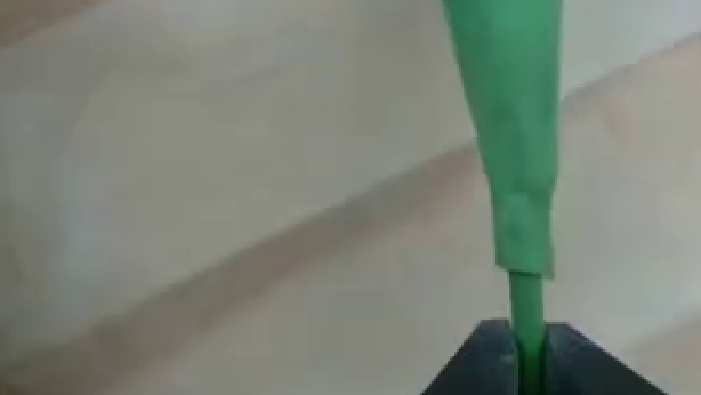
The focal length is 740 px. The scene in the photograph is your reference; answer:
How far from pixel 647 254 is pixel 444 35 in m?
0.052

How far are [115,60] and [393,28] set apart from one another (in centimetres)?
4.3

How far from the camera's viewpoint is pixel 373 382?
127mm

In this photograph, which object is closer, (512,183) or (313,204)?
(512,183)

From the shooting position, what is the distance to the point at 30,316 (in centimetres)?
12.4

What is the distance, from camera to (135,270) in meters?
0.123

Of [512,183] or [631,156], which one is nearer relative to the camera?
[512,183]

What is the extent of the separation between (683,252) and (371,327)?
0.057 metres

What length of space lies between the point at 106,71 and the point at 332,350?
0.056 m

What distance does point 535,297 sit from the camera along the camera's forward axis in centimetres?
10.0

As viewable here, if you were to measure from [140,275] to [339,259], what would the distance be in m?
0.031

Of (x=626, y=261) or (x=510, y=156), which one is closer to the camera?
(x=510, y=156)

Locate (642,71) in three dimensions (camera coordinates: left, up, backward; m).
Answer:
(-0.049, 0.021, -0.120)

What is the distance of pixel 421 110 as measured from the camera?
12.1cm

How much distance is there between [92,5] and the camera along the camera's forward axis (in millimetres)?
118

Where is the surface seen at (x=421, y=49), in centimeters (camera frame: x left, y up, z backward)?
(-1.2, 2.4, -11.9)

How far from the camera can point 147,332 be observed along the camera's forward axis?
0.125m

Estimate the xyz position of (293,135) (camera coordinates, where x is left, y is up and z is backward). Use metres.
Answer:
(0.009, 0.010, -0.121)

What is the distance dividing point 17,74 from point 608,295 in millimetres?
101

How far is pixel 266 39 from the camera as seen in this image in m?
0.119

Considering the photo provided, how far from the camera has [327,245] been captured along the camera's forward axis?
0.123 meters
